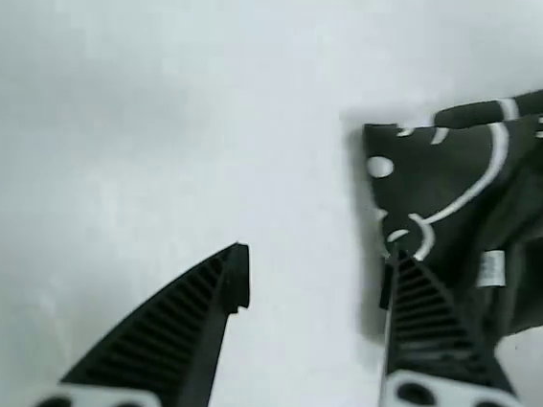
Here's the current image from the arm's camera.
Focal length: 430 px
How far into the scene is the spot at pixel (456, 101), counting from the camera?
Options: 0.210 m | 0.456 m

0.210 m

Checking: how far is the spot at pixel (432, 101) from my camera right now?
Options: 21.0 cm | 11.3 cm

21.0 cm

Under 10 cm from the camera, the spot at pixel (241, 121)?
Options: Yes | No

No

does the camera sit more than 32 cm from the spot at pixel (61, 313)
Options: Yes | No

No

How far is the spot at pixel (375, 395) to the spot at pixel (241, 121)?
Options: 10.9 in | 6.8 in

6.8 in

